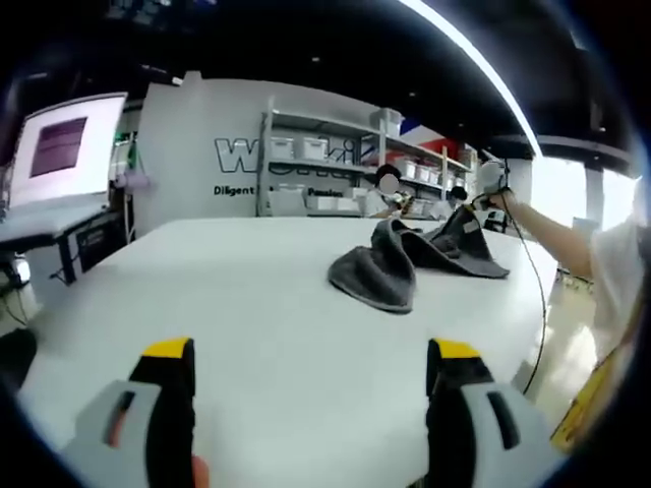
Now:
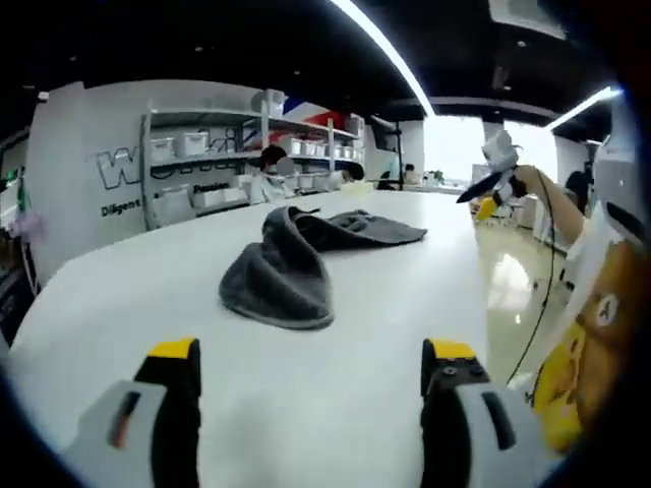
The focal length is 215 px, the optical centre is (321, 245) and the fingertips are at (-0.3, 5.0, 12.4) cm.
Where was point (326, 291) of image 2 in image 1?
[411, 291]
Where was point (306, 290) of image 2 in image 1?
[396, 285]
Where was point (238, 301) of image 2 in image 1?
[342, 281]
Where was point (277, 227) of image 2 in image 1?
[382, 235]
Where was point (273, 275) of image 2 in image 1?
[374, 269]
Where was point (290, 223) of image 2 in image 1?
[392, 233]
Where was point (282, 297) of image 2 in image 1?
[377, 286]
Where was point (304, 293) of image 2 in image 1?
[394, 287]
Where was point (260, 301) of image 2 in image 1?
[360, 284]
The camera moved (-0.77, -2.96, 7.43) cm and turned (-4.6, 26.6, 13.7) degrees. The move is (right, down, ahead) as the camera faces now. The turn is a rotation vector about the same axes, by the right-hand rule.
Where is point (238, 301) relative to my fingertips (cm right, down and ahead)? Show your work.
Same point in image 1: (342, 281)
Lens distortion: too large to triangulate
Depth ≈ 24.2 cm
Right of the camera ≈ -10.1 cm
Down from the camera ≈ 6.9 cm
Offset = (right, down, depth) - fingertips = (-10.1, 6.9, 24.2) - (-0.3, 5.0, 12.4) = (-9.8, 1.9, 11.8) cm
Would the fingertips close on that exact spot? no
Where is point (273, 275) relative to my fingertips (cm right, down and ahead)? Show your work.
Same point in image 1: (374, 269)
Lens distortion: small
Without the rotation = (374, 269) rotated by (4.6, -26.6, -13.7) degrees = (275, 250)
Disparity in y = 250 - 275 = -25 px
Pixels from centre = 250 - 245 = 5 px
Depth = (focal length · move down - pixels from centre · move ahead) / disparity = (215 · (-2.96) - 5 · 7.43) / (-25) = (-636.4 - 37.15) / (-25) = -673.55 / (-25) = 26.9 cm
Right of the camera ≈ -6.2 cm
Down from the camera ≈ 3.8 cm
Offset = (right, down, depth) - fingertips = (-6.2, 3.8, 26.9) - (-0.3, 5.0, 12.4) = (-5.9, -1.2, 14.5) cm
Would the fingertips close on that exact spot? no
